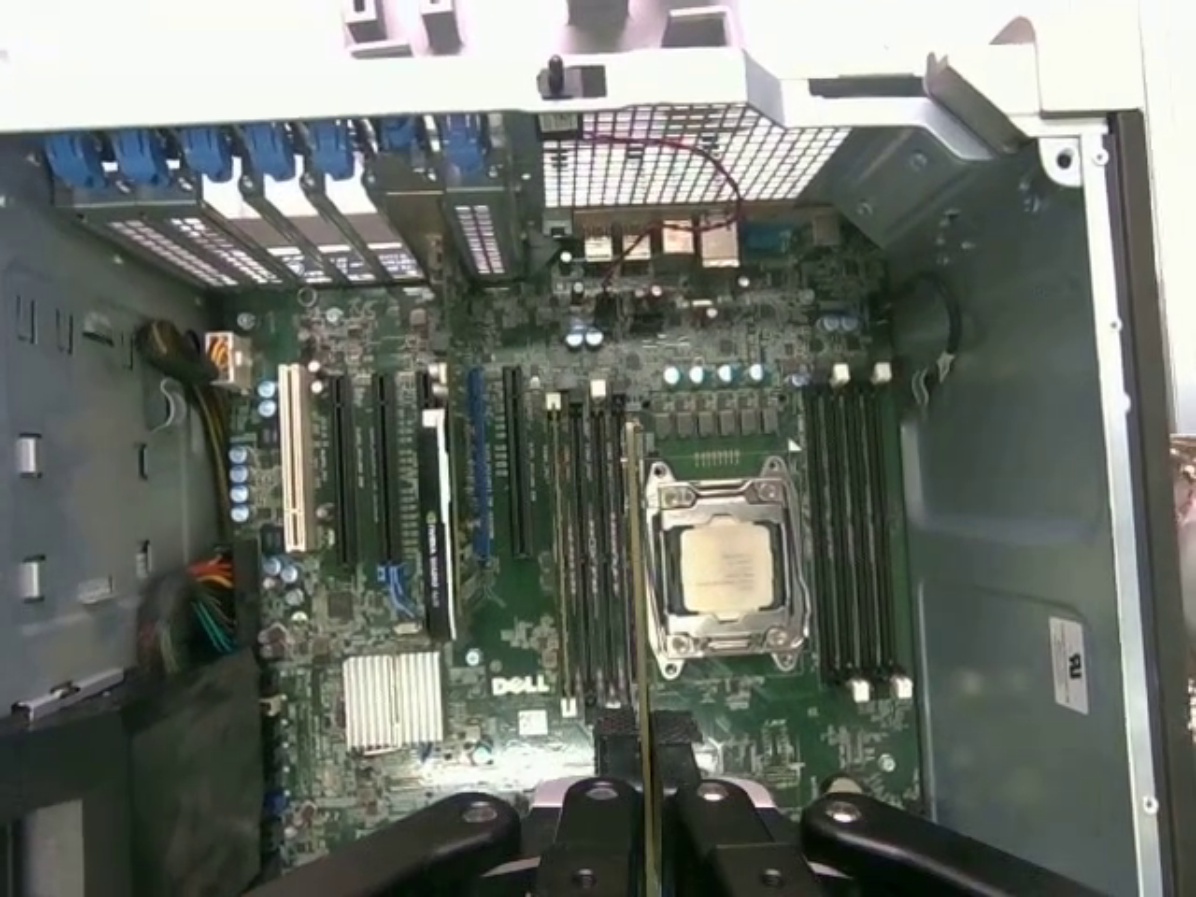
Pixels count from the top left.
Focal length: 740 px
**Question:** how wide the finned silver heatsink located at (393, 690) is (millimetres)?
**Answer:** Approx. 43 millimeters

